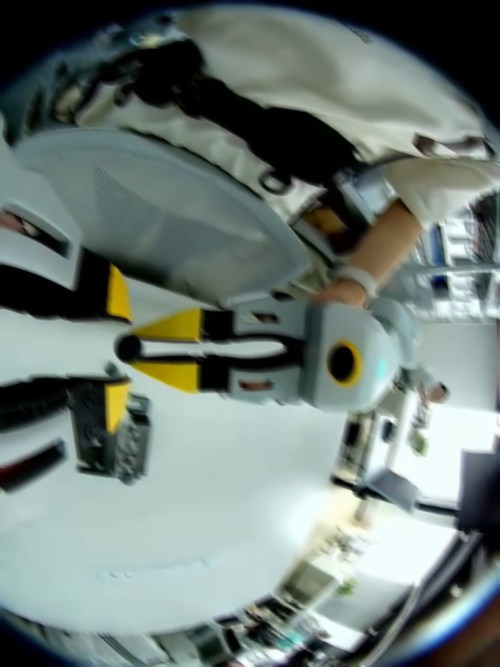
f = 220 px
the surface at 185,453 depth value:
33.8 centimetres.
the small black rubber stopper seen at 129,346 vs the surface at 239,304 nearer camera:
The small black rubber stopper seen at 129,346.
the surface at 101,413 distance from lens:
7.6 centimetres.
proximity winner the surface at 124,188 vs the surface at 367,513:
The surface at 124,188.
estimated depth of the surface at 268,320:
15.9 centimetres.
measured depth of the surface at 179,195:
23.1 centimetres.
